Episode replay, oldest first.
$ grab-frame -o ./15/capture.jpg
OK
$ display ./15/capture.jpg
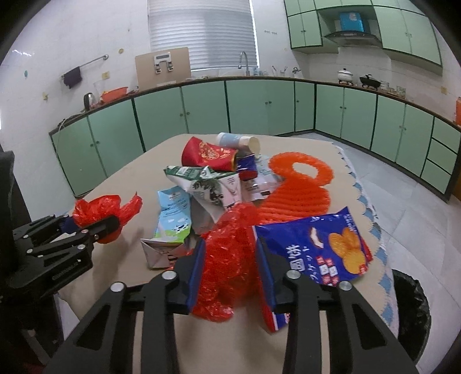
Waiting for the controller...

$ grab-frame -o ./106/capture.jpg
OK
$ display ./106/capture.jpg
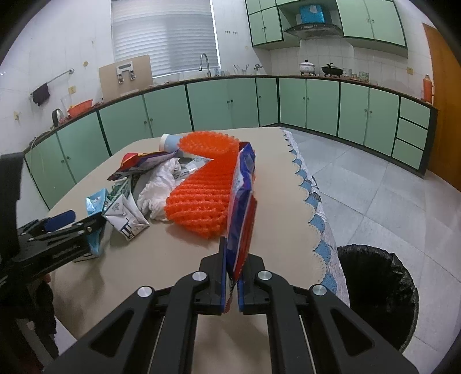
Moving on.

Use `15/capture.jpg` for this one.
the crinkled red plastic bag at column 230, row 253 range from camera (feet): 0.4
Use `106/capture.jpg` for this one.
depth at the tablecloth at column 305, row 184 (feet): 0.8
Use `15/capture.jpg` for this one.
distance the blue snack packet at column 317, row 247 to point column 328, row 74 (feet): 10.3
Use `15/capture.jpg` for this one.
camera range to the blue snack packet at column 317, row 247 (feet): 0.5
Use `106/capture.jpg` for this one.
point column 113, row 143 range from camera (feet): 4.2
